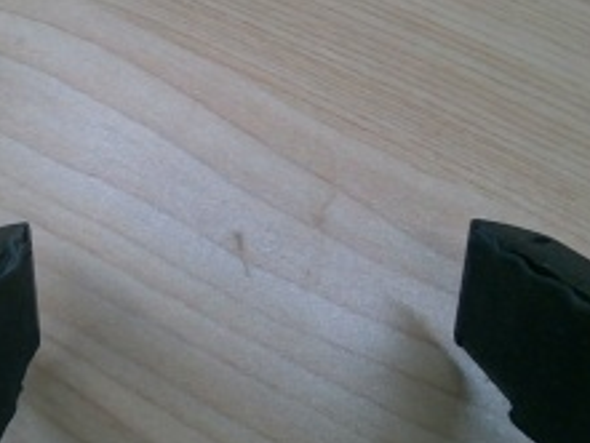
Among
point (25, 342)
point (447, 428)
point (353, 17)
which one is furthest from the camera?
point (353, 17)

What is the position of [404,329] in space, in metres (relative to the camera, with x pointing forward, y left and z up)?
(0.114, -0.020, -0.020)

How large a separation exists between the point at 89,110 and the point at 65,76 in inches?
0.49

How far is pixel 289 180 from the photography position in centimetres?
12.5

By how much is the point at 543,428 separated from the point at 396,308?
0.04 m

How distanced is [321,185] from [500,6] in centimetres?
7.6

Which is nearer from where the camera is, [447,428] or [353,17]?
[447,428]

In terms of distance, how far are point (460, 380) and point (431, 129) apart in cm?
5.6

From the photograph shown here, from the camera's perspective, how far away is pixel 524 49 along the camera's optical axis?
154mm

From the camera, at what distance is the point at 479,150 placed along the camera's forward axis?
0.448 feet

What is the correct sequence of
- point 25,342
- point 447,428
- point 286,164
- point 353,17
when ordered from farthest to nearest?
point 353,17
point 286,164
point 447,428
point 25,342

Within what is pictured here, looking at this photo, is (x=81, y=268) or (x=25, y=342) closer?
(x=25, y=342)

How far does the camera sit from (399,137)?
135 mm

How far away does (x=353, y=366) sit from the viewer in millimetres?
108

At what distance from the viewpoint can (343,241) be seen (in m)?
0.12

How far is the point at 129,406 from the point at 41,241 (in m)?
0.04

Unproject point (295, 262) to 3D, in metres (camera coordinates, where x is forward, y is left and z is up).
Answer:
(0.116, 0.000, -0.008)

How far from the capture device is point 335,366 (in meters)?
0.11

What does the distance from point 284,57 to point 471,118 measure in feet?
0.15

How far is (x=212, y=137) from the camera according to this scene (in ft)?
0.42

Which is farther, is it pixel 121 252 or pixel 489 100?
pixel 489 100

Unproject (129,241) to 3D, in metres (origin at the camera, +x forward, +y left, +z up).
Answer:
(0.113, 0.033, -0.004)

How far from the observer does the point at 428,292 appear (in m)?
0.12
